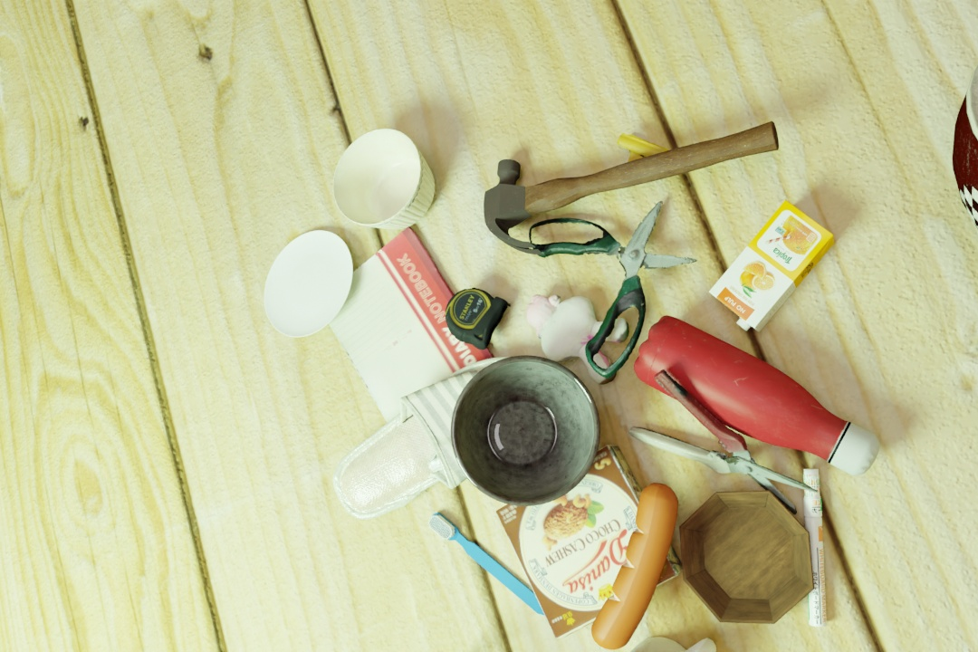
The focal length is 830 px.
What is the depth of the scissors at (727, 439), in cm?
81.1
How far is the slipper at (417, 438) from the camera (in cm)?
90.8
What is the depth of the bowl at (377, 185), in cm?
95.9
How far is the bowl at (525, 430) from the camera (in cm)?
83.5
